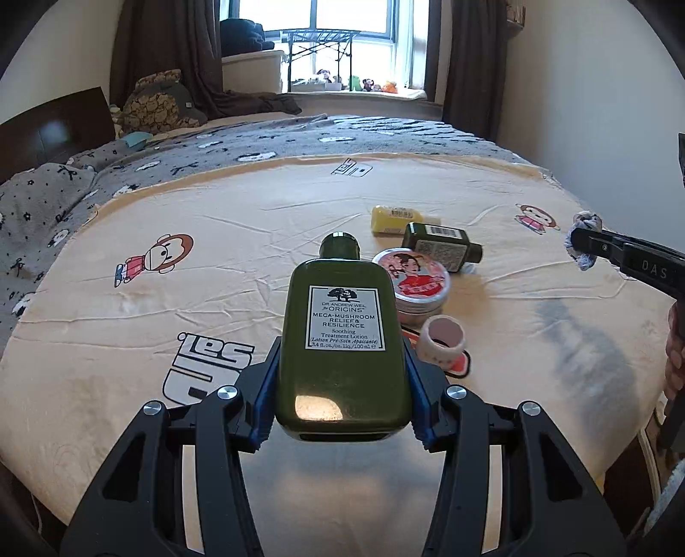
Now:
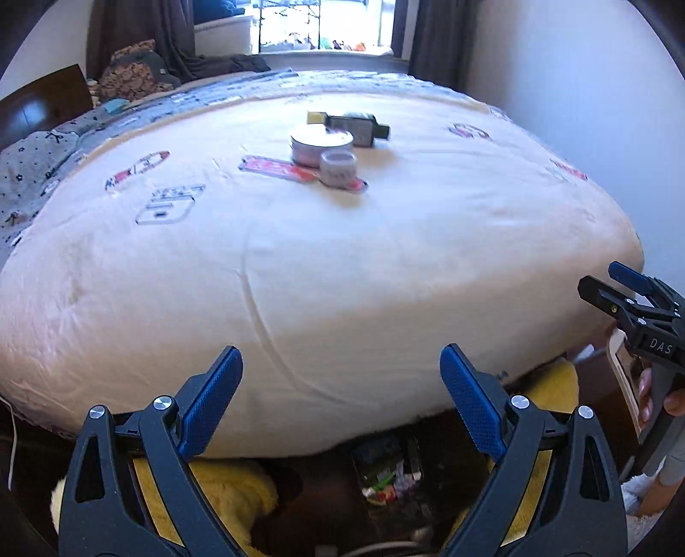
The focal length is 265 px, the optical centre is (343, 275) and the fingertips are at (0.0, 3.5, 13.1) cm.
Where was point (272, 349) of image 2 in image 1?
out of view
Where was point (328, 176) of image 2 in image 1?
[430, 359]
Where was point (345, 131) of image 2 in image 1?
[437, 265]
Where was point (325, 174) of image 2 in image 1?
[426, 355]
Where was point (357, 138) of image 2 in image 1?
[446, 266]
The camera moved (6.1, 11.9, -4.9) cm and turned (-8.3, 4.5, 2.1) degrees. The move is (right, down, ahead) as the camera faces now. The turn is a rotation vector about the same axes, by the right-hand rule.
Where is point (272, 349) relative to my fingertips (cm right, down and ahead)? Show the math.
Same point in image 1: out of view, so can't triangulate
Depth by eye ≈ 14.1 cm
Right of the camera ≈ -4.0 cm
Down from the camera ≈ 4.2 cm
Offset = (right, down, depth) − fingertips = (-4.0, 4.2, 14.1) − (0.0, 3.5, 13.1) = (-4.0, 0.7, 1.0) cm
Between the fingers? maybe
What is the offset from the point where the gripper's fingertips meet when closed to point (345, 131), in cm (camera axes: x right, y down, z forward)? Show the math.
Same point in image 1: (437, 265)
Lens distortion: too large to triangulate
Depth by eye ≈ 26.2 cm
Right of the camera ≈ 0.2 cm
Down from the camera ≈ -16.0 cm
Offset = (right, down, depth) − fingertips = (0.2, -16.0, 26.2) − (0.0, 3.5, 13.1) = (0.2, -19.5, 13.1) cm
Between the fingers? no
